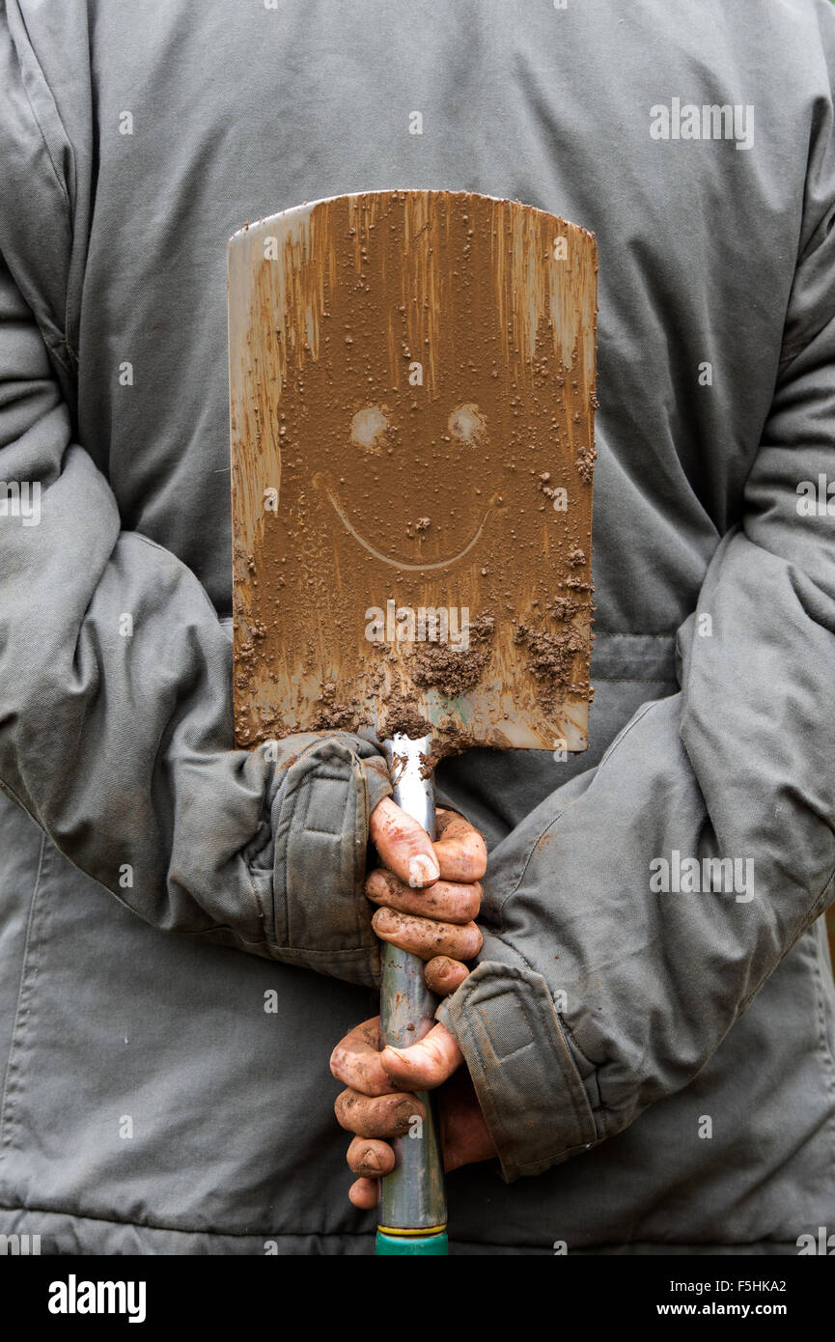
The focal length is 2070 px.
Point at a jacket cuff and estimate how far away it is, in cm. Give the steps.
Location: (321, 856)
Edge pixels: (319, 972), (323, 739)
Apparent size = sqrt((323 - 319)**2 + (972 - 739)**2) = 233 px
Actual size ~ 12.1 cm
Distance = focal length * actual size / apparent size = 2070 * 12.1 / 233 = 107.5 cm
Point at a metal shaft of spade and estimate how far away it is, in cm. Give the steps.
Location: (404, 1029)
Edge pixels: (404, 736), (412, 1255)
Apparent size = sqrt((412 - 404)**2 + (1255 - 736)**2) = 519 px
Actual size ~ 26.9 cm
Distance = focal length * actual size / apparent size = 2070 * 26.9 / 519 = 107.3 cm
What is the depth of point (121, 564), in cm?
112.6
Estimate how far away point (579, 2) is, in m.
1.18
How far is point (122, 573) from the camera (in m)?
1.12
